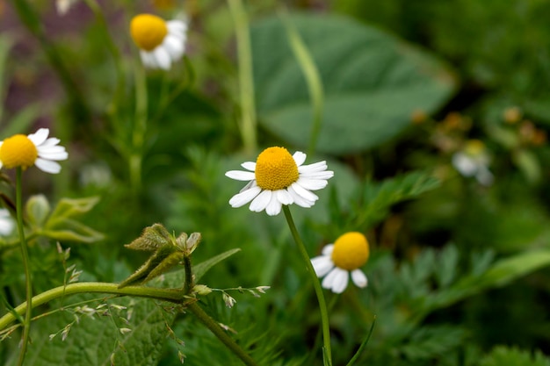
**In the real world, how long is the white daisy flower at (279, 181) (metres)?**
0.019

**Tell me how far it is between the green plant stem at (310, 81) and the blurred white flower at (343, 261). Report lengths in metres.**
0.109

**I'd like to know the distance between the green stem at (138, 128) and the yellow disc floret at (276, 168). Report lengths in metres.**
0.095

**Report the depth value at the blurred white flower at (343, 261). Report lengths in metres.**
0.185

